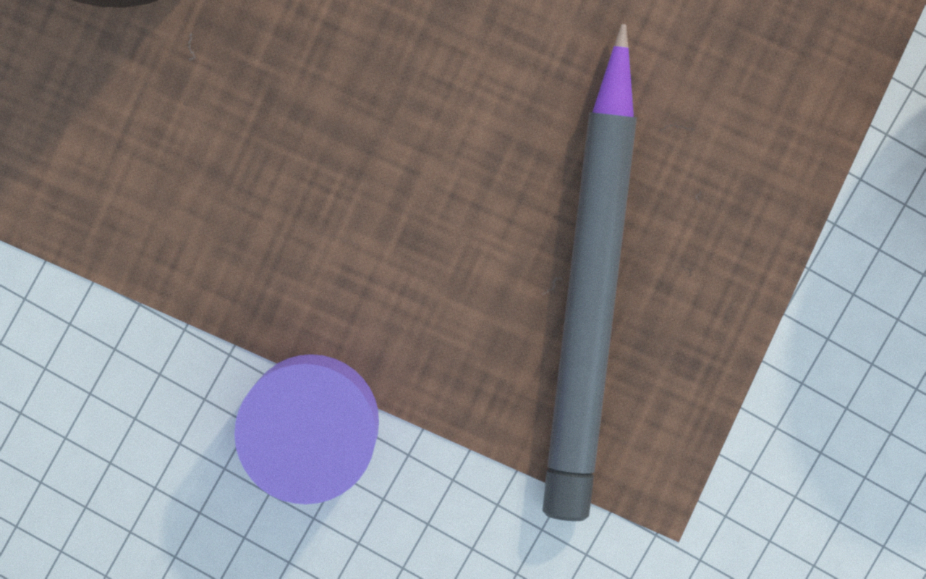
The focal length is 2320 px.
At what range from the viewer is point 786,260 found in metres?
0.526

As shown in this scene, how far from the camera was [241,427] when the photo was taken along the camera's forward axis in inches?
19.95

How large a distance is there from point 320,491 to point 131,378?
5.4 centimetres

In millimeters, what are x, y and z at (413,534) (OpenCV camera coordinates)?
(-11, 56, 531)

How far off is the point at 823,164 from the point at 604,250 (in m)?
0.055

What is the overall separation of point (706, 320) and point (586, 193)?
41mm

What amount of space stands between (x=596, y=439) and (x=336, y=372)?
0.201 feet

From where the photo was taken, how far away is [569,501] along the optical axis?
20.43 inches

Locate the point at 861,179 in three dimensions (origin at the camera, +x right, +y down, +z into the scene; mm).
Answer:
(90, -25, 525)

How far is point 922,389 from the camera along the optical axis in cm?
52.9

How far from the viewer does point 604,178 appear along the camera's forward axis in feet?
1.687

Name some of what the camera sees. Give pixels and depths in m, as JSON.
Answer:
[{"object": "pen", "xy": [592, 293], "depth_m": 0.516}]

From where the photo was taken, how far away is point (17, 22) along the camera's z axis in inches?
20.56

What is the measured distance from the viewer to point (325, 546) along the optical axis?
0.531m

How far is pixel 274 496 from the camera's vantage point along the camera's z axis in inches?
19.99
